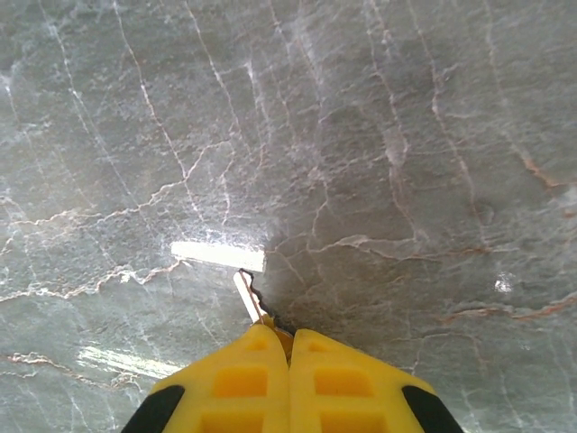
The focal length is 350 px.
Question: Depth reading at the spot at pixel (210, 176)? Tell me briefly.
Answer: The spot at pixel (210, 176) appears at a camera distance of 8.6 cm.

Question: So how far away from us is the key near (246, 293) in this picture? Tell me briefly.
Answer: From the viewpoint of this photo, the key near (246, 293) is 9.3 cm away.

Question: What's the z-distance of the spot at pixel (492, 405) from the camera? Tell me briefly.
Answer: The distance from the camera to the spot at pixel (492, 405) is 8.6 cm.

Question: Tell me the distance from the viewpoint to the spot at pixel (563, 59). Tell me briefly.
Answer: Seen from the camera, the spot at pixel (563, 59) lies at a depth of 6.3 cm.

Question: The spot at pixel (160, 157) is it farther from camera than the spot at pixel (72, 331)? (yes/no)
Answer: No

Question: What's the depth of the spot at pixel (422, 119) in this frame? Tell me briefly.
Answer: From where the picture was taken, the spot at pixel (422, 119) is about 7.2 cm away.

